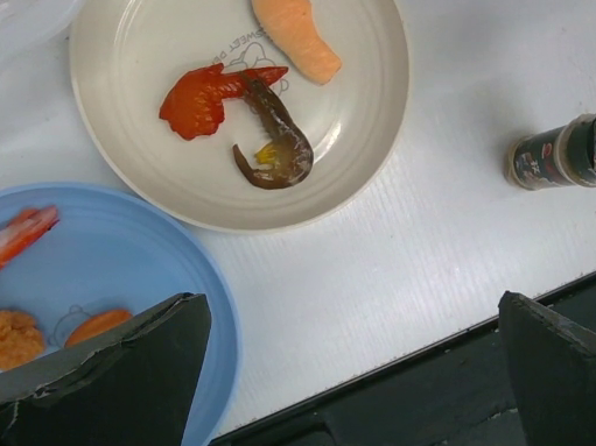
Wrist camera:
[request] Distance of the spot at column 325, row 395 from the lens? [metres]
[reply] ~0.351 m
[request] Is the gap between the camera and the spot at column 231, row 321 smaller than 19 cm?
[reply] No
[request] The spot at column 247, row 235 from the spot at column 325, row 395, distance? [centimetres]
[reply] ~12.4 cm
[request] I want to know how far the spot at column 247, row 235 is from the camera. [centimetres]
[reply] ~33.8 cm
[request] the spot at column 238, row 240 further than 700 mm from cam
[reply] No
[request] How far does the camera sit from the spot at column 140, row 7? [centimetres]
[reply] ~31.9 cm
